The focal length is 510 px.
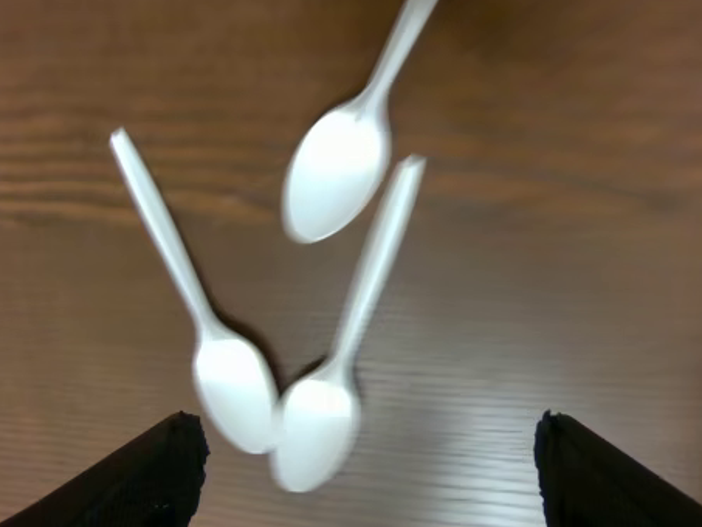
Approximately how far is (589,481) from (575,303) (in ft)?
0.55

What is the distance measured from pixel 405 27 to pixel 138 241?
0.525ft

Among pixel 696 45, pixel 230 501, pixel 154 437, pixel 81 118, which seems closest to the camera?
pixel 154 437

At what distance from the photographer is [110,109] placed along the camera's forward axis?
9.38 inches

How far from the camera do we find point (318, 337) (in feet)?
0.81

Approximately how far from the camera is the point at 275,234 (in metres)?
0.24

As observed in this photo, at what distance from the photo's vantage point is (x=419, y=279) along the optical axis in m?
0.23

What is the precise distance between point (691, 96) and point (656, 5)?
0.129ft

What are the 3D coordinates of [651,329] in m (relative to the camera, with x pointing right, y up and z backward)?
(0.135, -0.030, -0.221)

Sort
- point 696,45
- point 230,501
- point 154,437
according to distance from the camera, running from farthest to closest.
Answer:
point 230,501, point 696,45, point 154,437

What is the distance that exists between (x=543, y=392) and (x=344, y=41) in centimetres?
18.3

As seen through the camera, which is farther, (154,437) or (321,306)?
(321,306)

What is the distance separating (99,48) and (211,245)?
10.3 centimetres

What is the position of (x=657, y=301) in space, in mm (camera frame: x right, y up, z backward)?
(136, -17, -218)

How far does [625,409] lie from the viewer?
0.23m

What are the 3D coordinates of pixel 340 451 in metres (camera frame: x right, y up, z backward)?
(-0.005, -0.092, -0.246)

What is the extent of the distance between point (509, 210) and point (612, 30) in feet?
0.27

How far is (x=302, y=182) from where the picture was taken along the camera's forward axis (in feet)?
0.73

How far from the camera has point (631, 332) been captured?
22.3 centimetres

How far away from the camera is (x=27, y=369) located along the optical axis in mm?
276

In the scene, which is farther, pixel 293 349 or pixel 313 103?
pixel 293 349

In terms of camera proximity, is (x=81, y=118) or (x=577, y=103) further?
(x=81, y=118)

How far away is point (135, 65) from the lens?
232 mm
